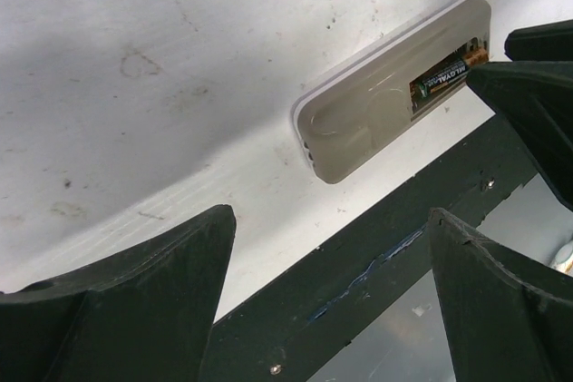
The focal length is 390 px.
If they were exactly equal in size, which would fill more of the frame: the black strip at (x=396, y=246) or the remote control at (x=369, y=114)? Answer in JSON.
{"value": "the remote control"}
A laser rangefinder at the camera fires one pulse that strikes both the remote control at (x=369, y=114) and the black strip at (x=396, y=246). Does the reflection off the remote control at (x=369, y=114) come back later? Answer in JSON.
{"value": "no"}
